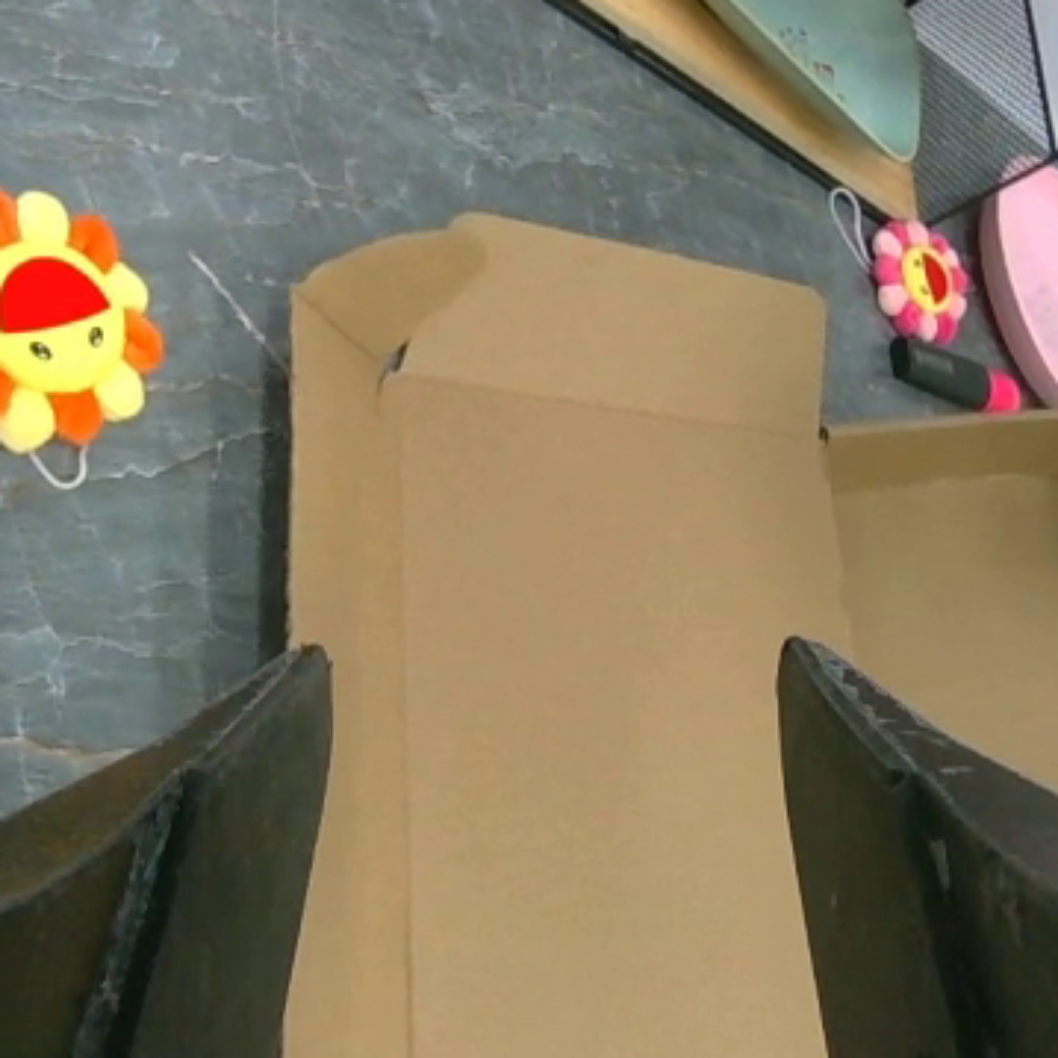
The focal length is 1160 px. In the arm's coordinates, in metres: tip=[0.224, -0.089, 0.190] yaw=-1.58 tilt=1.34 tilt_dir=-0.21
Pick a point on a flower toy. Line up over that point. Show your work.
Flower toy: pixel (22, 299)
Going straight down, the gripper lands at: (61, 822)
Gap right in the image ≈ -0.037 m
Gap up in the image ≈ 0.121 m
Image right, in the arm's axes = (cos(yaw), sin(yaw)) = (cos(-1.58), sin(-1.58)) = (-0.009, -1.000)
Image up, in the arm's axes = (-sin(yaw), cos(yaw)) = (1.000, -0.009)
Move = gap right · image right + gap up · image up = -0.037 · (-0.009, -1.000) + 0.121 · (1.000, -0.009) = (0.121, 0.036) m
Goal = tip + move = (0.224, -0.089) + (0.121, 0.036) = (0.345, -0.053) m
Length of the move = √(0.121² + 0.036²) = 0.126 m
Lined up to begin with (within 0.02 m)? 0.126 ≥ 0.02, so no
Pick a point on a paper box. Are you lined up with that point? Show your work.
Paper box: pixel (579, 505)
Going straight down, the gripper lands at: (61, 822)
Gap right in the image ≈ 0.145 m
Gap up in the image ≈ 0.115 m
Image right, in the arm's axes = (cos(yaw), sin(yaw)) = (cos(-1.58), sin(-1.58)) = (-0.009, -1.000)
Image up, in the arm's axes = (-sin(yaw), cos(yaw)) = (1.000, -0.009)
Move = gap right · image right + gap up · image up = 0.145 · (-0.009, -1.000) + 0.115 · (1.000, -0.009) = (0.114, -0.146) m
Goal = tip + move = (0.224, -0.089) + (0.114, -0.146) = (0.338, -0.235) m
Length of the move = √(0.114² + (-0.146)²) = 0.185 m
Lined up (within 0.02 m)? 0.185 ≥ 0.02, so no
